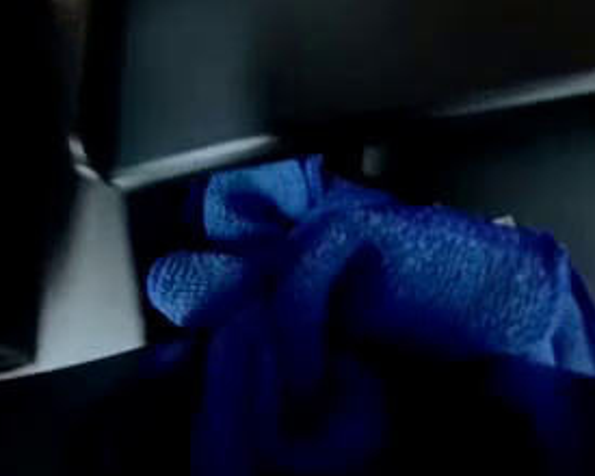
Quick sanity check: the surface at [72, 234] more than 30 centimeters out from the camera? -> no
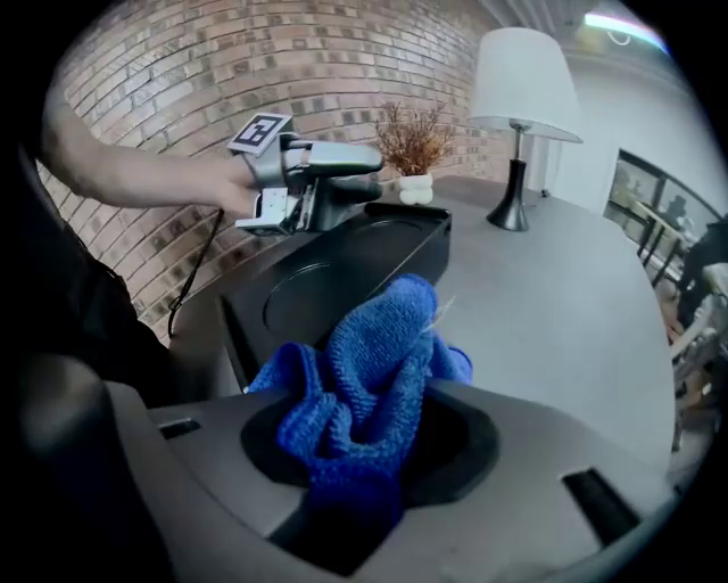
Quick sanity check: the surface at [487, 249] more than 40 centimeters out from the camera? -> no
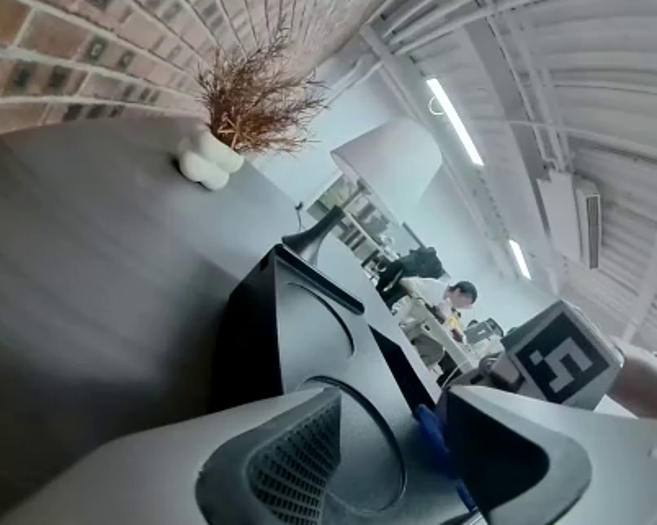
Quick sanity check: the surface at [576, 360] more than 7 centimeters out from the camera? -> yes
